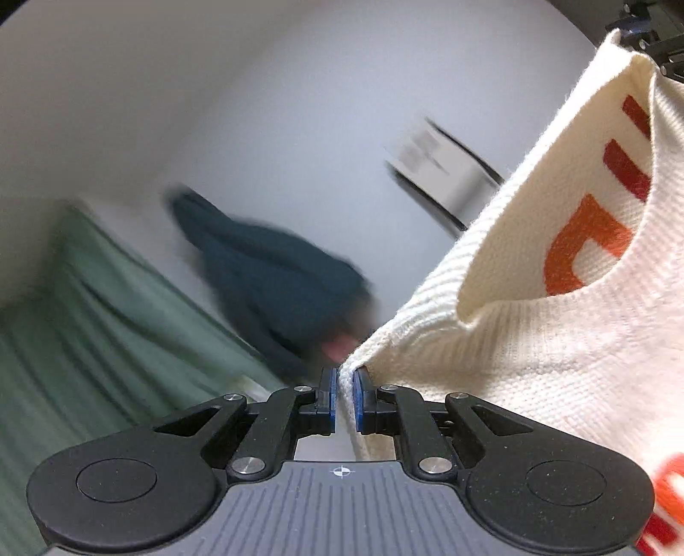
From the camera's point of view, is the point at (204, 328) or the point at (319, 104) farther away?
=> The point at (319, 104).
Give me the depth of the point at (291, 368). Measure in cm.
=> 119.9 cm.
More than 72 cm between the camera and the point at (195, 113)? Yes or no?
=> Yes.
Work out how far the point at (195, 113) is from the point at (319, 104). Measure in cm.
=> 68.4 cm.
